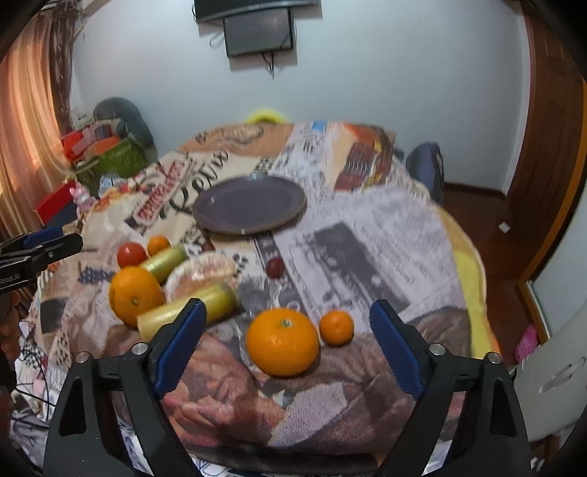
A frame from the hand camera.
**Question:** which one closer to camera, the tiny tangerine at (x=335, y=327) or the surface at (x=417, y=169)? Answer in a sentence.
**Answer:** The tiny tangerine at (x=335, y=327) is in front.

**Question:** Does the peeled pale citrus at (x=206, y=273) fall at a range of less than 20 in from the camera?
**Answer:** yes

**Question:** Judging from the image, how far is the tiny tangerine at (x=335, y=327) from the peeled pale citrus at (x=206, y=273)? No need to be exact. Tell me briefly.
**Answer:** Roughly 6 in in a straight line.

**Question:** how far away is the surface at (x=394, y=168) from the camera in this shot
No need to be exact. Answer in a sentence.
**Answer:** It's 19 in away.

